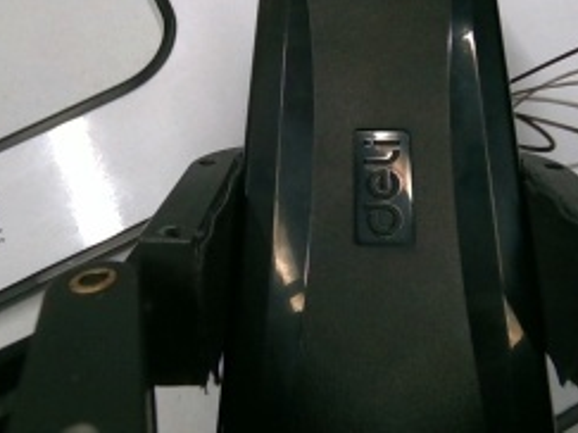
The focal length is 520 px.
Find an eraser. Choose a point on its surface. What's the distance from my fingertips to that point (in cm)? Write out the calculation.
Where the fingertips would meet: pixel (361, 177), depth ≈ 11.2 cm
Eraser: pixel (377, 148), depth ≈ 7.6 cm
Forward = object depth - fingertip depth = 7.6 - 11.2 = -3.6 cm
Right of the fingertips ≈ 0.0 cm
Down from the fingertips ≈ -0.6 cm
Straight-line distance = √(forward² + right² + down²) = √((-3.6)² + 0.0² + (-0.6)²) = 3.6 cm
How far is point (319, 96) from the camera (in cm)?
7.9
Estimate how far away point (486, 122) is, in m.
0.078
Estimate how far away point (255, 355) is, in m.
0.069
